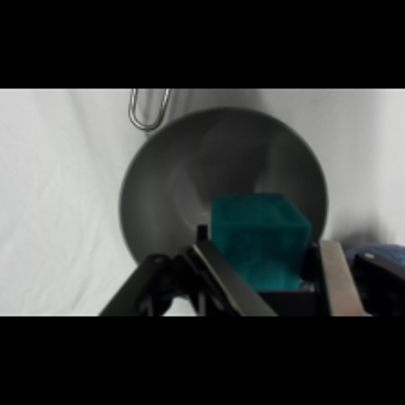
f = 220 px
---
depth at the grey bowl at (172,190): 23 centimeters
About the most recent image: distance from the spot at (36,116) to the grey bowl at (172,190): 15 centimeters
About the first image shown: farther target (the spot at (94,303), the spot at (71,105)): the spot at (94,303)
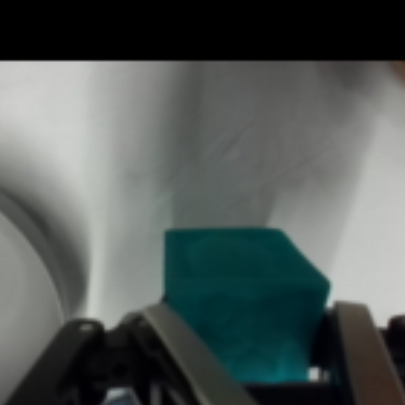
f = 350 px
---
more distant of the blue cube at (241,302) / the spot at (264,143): the spot at (264,143)
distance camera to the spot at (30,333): 22 centimeters
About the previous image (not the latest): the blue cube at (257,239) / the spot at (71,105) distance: 22 centimeters
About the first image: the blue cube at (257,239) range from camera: 12 centimeters
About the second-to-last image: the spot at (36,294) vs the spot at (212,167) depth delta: 4 centimeters
